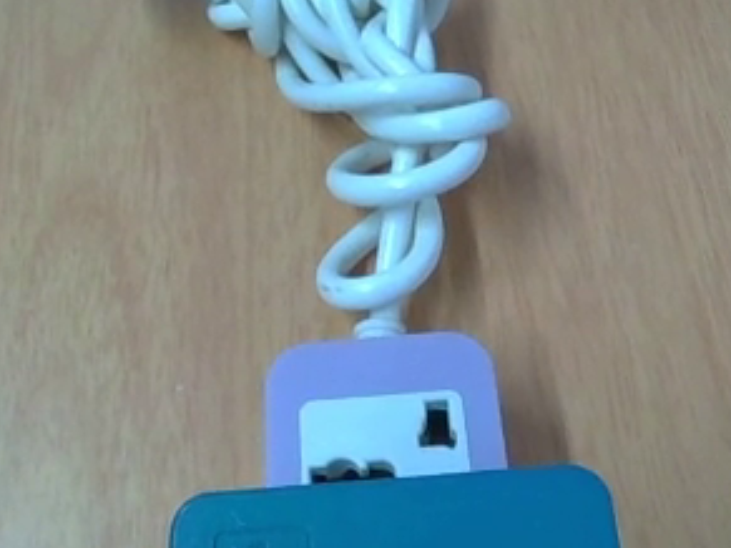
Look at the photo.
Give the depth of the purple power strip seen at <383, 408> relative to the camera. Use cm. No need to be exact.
20 cm
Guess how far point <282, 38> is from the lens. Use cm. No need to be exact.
28 cm
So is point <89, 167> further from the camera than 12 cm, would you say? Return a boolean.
true
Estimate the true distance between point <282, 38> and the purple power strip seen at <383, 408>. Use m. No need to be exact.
0.12 m
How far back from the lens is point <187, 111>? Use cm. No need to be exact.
29 cm
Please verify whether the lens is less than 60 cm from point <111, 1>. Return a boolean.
true
